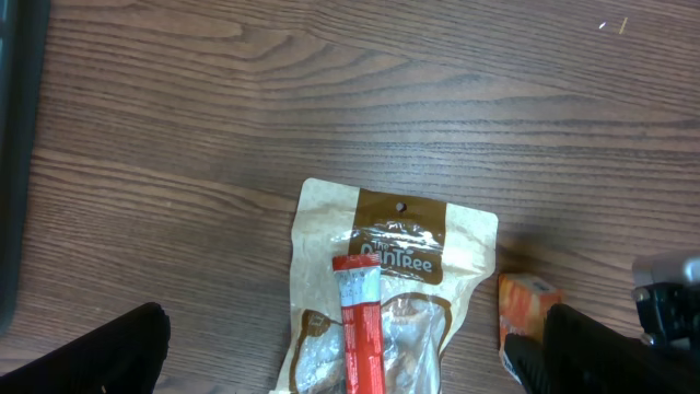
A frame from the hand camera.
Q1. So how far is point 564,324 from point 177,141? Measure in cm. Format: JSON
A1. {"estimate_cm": 27.6}

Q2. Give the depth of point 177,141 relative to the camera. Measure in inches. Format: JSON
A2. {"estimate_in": 10.8}

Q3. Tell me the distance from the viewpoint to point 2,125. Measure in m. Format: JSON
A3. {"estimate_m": 0.253}

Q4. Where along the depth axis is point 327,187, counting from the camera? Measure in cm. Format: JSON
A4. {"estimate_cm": 27.6}

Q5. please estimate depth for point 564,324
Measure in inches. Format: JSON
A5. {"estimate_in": 3.2}

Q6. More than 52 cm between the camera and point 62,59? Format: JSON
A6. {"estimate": false}

